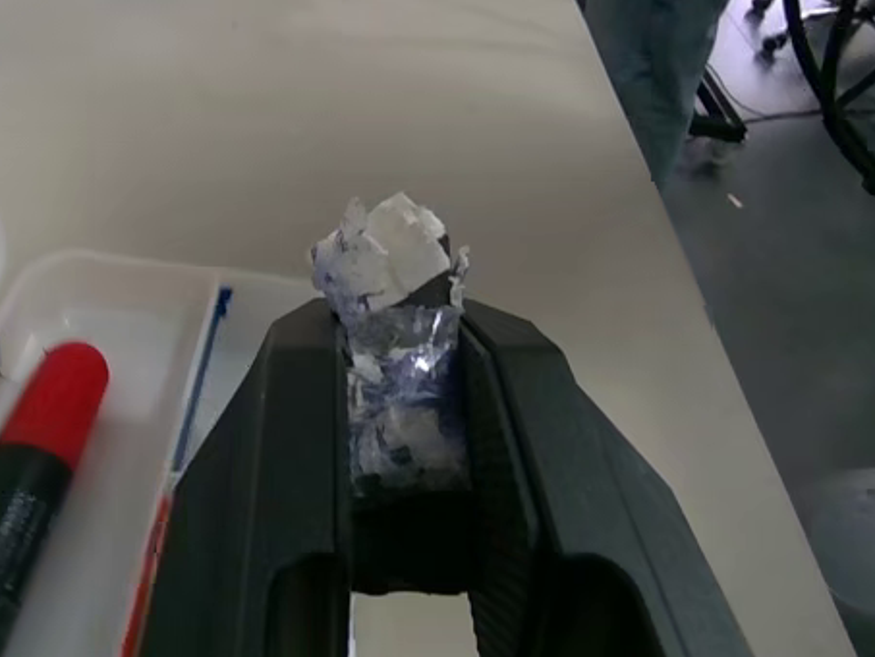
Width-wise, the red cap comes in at 17mm.
